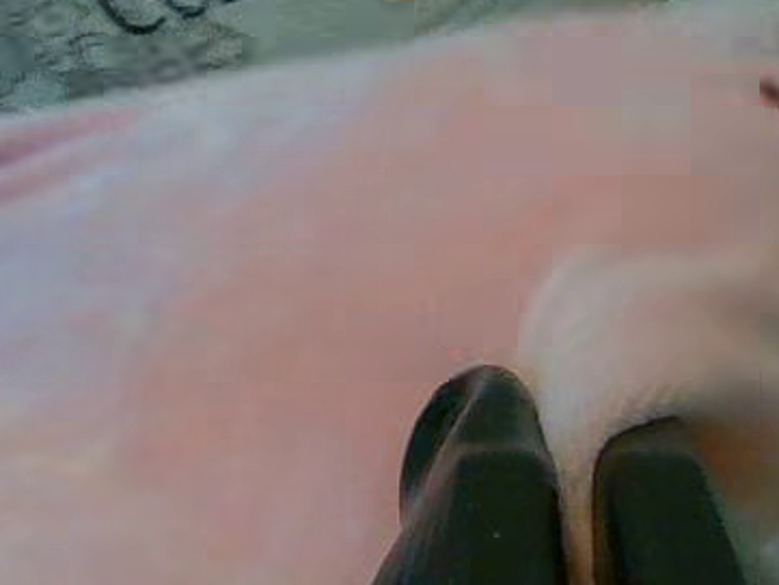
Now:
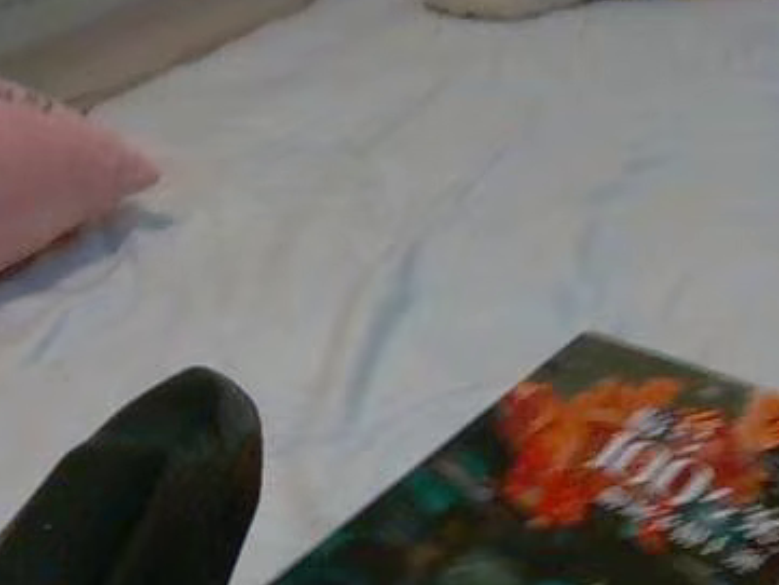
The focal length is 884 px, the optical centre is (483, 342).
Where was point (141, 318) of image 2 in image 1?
out of view
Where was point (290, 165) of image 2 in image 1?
out of view
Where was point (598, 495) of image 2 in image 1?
out of view
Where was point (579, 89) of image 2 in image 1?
out of view
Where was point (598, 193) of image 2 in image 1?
out of view
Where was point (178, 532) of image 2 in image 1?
on the gripper
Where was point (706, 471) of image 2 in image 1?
out of view
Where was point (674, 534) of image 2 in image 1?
out of view
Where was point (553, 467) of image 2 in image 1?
out of view
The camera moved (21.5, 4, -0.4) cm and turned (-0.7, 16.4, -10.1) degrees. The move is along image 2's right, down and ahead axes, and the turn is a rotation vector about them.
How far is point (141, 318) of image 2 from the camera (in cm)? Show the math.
Same point in image 1: out of view, so can't triangulate
Estimated depth ≈ 48.8 cm
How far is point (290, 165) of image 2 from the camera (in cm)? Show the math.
Same point in image 1: out of view, so can't triangulate
Estimated depth ≈ 68.1 cm
